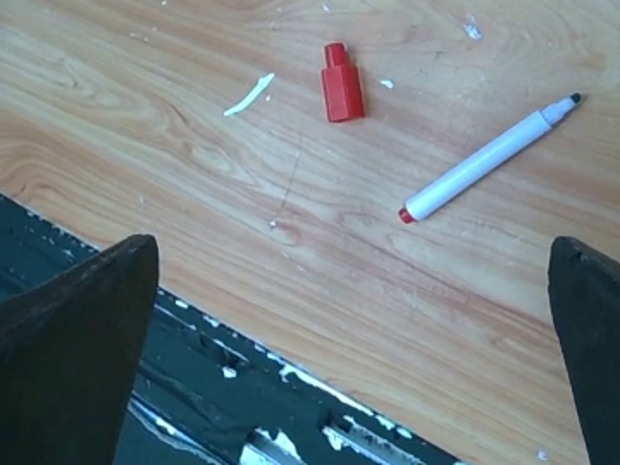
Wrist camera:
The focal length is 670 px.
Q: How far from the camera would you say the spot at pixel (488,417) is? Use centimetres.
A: 27.8 cm.
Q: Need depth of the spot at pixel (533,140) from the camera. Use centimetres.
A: 25.1 cm.
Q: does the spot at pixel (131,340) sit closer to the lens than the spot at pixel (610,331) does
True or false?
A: False.
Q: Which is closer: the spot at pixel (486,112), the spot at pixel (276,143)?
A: The spot at pixel (486,112).
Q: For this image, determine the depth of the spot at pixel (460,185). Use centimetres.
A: 26.6 cm.
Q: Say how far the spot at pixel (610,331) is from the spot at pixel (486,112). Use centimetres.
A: 16.7 cm.
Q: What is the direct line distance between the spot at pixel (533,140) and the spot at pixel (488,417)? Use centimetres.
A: 11.5 cm.
